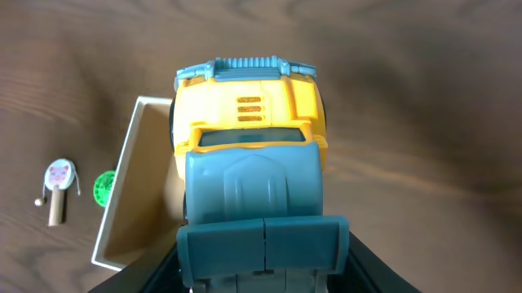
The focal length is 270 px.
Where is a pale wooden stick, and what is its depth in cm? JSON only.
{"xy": [57, 198], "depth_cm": 39.8}
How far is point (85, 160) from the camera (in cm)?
41.8
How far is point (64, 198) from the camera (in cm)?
41.1
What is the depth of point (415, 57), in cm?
35.6
